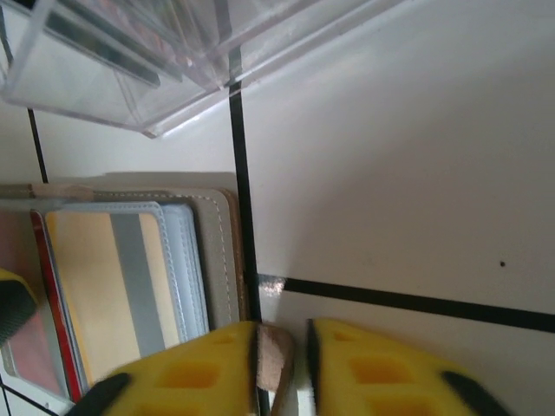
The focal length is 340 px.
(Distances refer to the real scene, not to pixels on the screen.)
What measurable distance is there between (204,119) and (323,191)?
0.131 feet

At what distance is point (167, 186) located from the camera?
0.108 m

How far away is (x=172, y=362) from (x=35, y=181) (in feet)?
0.392

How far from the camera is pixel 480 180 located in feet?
0.218

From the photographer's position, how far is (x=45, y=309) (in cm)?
14.2

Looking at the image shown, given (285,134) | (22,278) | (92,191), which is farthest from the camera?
(22,278)

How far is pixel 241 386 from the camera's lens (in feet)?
0.200

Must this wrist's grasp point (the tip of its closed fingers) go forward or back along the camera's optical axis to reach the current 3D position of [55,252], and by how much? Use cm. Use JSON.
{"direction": "forward", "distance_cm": 3.5}

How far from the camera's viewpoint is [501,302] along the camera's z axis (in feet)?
0.228

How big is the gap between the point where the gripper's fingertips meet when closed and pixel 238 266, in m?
0.023

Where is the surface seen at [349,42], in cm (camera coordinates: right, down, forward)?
(1.5, -3.6, 7.3)

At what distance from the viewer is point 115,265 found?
0.366ft

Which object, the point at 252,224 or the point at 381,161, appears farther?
the point at 252,224

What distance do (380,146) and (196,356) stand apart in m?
0.059

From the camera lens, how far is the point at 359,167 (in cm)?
7.7

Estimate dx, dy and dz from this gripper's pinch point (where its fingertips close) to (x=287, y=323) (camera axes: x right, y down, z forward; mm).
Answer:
(1, -3, 4)

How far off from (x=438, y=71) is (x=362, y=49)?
0.016 m

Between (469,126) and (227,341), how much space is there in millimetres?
68

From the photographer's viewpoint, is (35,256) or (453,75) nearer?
(453,75)

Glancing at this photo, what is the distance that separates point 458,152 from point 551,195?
0.057 feet

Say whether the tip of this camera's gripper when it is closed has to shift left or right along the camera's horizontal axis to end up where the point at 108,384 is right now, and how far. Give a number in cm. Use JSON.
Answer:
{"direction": "left", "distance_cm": 3.2}

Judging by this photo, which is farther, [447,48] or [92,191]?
[92,191]

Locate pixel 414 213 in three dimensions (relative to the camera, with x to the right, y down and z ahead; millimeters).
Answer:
(30, 0, 74)

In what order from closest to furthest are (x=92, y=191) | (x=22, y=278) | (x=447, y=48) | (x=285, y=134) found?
1. (x=447, y=48)
2. (x=285, y=134)
3. (x=92, y=191)
4. (x=22, y=278)

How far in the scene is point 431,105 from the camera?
0.223 ft

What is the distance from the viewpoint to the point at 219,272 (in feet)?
0.313

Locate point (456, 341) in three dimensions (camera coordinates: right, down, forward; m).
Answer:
(0.040, 0.029, 0.075)
